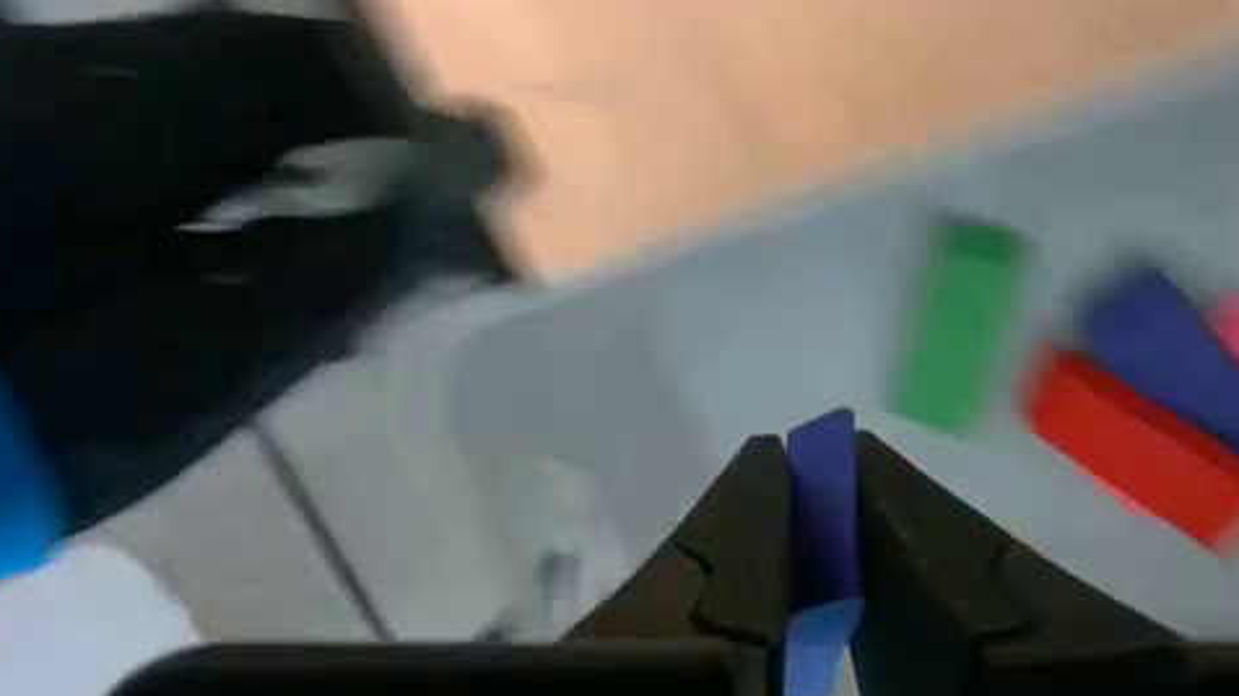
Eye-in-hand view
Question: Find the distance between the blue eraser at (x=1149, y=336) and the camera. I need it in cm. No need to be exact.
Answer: Approximately 17 centimeters

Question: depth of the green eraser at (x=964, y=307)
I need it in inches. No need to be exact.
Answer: Approximately 7 inches

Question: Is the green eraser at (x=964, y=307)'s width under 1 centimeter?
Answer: Nope

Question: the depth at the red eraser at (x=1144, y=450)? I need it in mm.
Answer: Approximately 172 millimeters

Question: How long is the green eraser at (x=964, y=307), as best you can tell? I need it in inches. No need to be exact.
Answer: Approximately 2 inches

